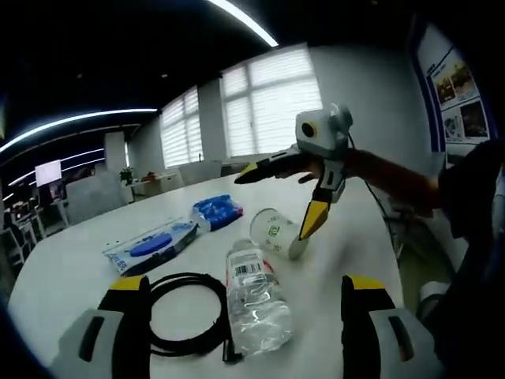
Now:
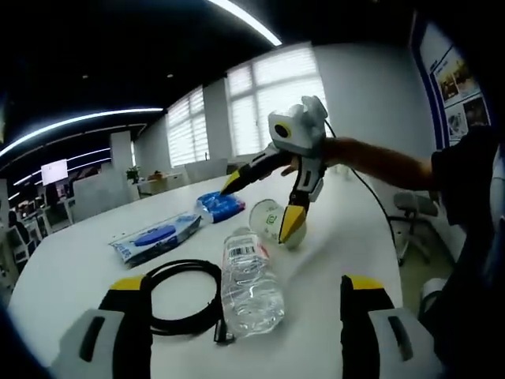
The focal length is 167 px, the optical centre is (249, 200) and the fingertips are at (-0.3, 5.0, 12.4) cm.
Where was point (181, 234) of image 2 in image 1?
[178, 244]
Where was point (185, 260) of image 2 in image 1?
[183, 273]
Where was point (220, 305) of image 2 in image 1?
[225, 324]
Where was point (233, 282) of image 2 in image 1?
[240, 302]
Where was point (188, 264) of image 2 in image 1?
[188, 278]
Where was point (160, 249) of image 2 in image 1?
[157, 261]
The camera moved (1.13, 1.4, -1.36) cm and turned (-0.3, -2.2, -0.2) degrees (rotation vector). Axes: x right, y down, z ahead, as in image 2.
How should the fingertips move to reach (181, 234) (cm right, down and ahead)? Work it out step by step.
In image 1: (178, 244)
Lens distortion: small
Corrected for the turn = (178, 244) rotated by (0.3, 2.2, 0.2) degrees = (185, 242)
Parallax in y = 242 - 234 = 8 px, too small to triangulate
Depth ≈ 32.0 cm
Right of the camera ≈ -14.2 cm
Down from the camera ≈ 6.9 cm
Offset = (right, down, depth) - fingertips = (-14.2, 6.9, 32.0) - (-0.3, 5.0, 12.4) = (-13.9, 1.9, 19.6) cm
Is that point where the fingertips would close? no
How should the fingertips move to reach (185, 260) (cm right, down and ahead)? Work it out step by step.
In image 1: (183, 273)
Lens distortion: too large to triangulate
Depth ≈ 23.3 cm
Right of the camera ≈ -10.0 cm
Down from the camera ≈ 9.2 cm
Offset = (right, down, depth) - fingertips = (-10.0, 9.2, 23.3) - (-0.3, 5.0, 12.4) = (-9.7, 4.2, 10.9) cm
Is that point where the fingertips would close? no
